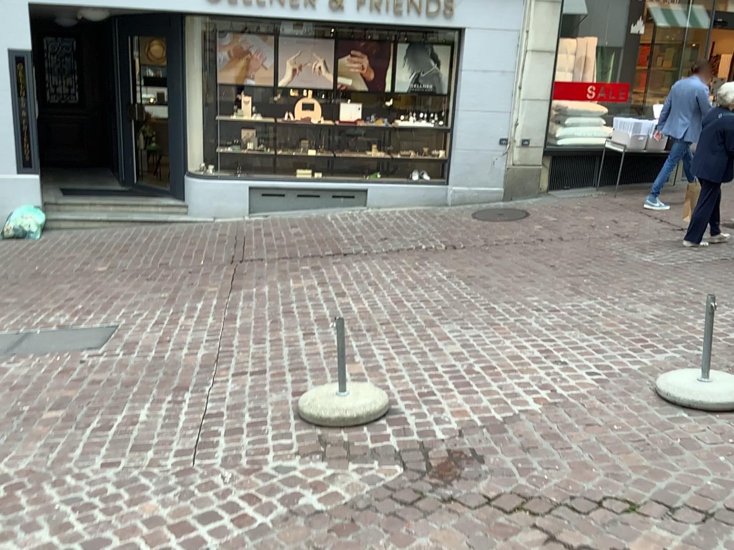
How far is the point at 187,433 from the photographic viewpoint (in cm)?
362

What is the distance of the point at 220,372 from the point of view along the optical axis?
14.6 feet

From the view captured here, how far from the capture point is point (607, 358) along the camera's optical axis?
4.41 meters

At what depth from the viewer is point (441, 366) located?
4.37 metres

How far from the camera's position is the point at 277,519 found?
283cm

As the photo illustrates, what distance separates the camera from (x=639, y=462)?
3.17 m

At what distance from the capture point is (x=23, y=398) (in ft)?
13.8

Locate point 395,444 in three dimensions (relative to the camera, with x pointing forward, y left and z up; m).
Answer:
(3.42, -0.13, -0.76)

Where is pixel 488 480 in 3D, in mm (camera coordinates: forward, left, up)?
(3064, -488, -824)

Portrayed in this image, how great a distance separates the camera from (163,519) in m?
2.86

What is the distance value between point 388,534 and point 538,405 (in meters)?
1.37

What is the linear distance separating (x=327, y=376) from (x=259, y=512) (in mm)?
1436

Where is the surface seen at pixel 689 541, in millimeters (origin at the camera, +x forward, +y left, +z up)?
(2607, -1099, -909)

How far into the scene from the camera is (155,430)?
3.68 metres

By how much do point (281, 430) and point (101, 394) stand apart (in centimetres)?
121
